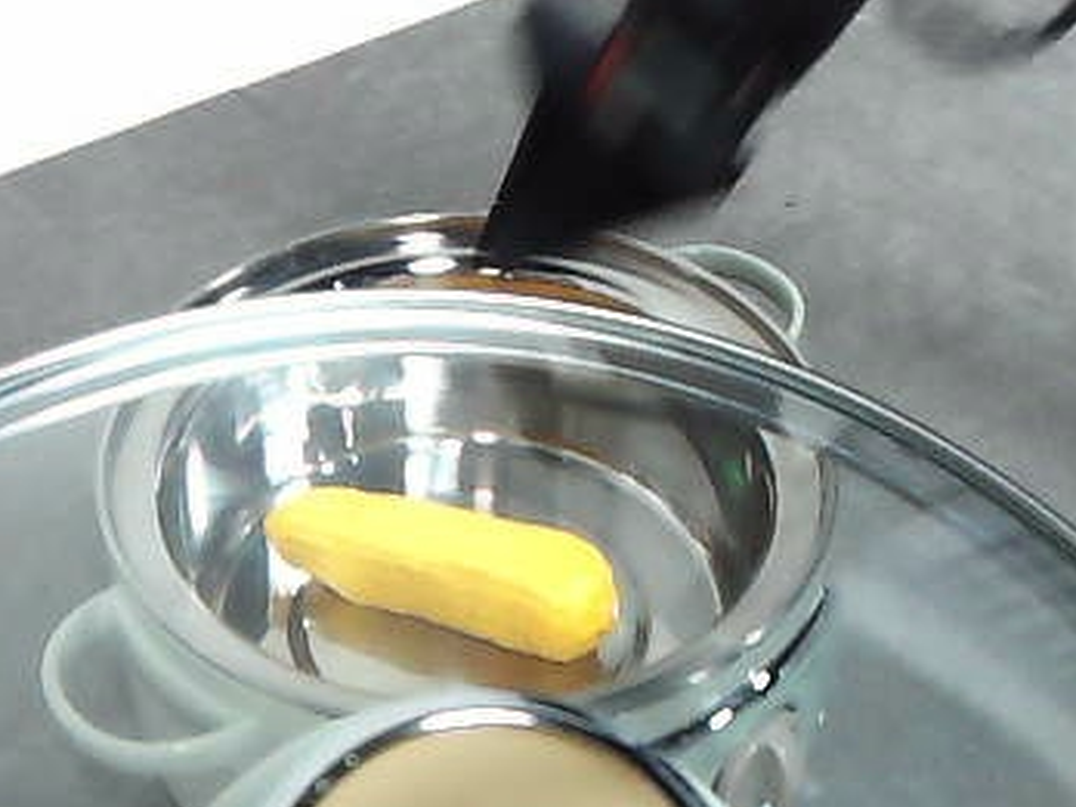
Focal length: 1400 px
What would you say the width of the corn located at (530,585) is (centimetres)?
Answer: I'd put it at 3.6 cm.
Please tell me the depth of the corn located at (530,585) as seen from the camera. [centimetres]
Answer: Depth: 42.2 cm.
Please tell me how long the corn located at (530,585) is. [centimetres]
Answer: Around 11.4 cm, longest side.
